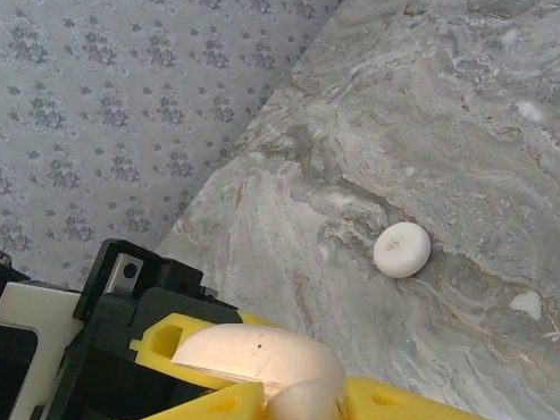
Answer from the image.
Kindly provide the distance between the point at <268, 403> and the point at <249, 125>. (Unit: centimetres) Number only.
65.7
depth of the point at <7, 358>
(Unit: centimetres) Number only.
13.0
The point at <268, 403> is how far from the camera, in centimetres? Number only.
9.4
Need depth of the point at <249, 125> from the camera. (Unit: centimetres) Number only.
72.5
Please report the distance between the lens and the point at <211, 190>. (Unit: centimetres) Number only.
68.9
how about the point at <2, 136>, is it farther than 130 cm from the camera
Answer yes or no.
no
